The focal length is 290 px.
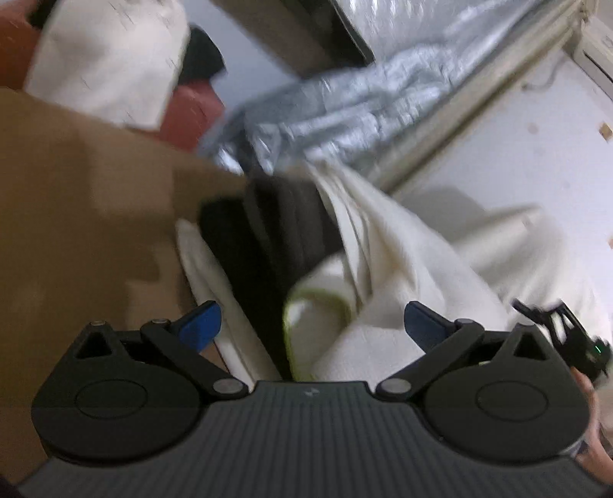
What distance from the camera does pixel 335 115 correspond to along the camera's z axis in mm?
845

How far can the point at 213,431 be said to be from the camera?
0.05 metres

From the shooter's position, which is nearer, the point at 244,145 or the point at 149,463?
the point at 149,463

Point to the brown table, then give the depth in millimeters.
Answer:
(77,192), 176 millimeters

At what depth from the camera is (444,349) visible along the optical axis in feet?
0.25

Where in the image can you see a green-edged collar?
(318, 299)

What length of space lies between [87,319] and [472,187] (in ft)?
4.11

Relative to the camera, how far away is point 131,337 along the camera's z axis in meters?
0.08

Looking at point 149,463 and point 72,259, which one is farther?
point 72,259

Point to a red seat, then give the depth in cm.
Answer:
(192, 111), 40.6 cm

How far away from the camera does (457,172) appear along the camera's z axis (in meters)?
1.08

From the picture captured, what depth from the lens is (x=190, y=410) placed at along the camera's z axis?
0.05 m

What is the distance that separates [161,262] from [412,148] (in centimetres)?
101.4

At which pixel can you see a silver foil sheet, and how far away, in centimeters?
[345,115], 85.2 centimeters

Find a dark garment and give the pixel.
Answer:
(268, 238)

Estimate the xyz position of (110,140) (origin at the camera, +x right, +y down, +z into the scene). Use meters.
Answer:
(-0.214, -0.113, 0.240)

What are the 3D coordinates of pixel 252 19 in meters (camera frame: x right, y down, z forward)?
(-0.136, -0.541, 0.520)

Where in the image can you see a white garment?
(402,268)

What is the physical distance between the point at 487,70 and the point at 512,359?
1286 millimetres

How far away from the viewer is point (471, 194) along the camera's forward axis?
103.9cm

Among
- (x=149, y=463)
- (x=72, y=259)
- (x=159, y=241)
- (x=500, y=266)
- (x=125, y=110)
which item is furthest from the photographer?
(x=500, y=266)

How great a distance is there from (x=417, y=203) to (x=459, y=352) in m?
1.15

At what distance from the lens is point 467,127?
100.2 centimetres
